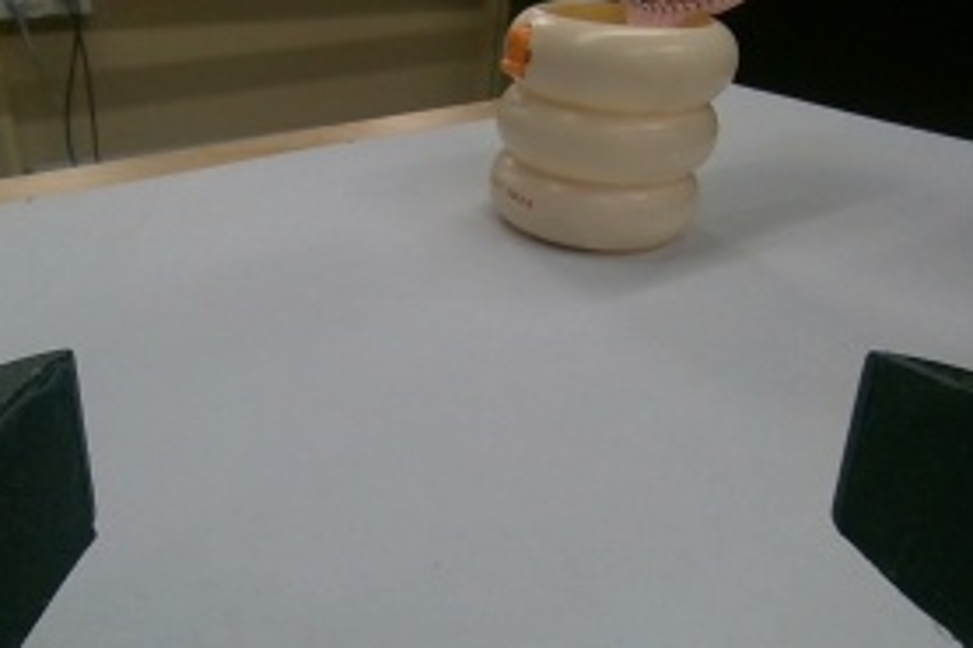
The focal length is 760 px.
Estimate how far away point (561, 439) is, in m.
0.239
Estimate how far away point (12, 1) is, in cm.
133.7
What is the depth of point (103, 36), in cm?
143.9
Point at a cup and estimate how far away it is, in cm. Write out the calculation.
Pixel: (610, 127)
Edges: (499, 114), (715, 138)
Size in pixels = √((715 - 499)² + (138 - 114)²) = 217 px
Actual size ≈ 9.7 cm
Depth = focal length · actual size / size in pixels = 760 · 9.7 / 217 = 34.0 cm
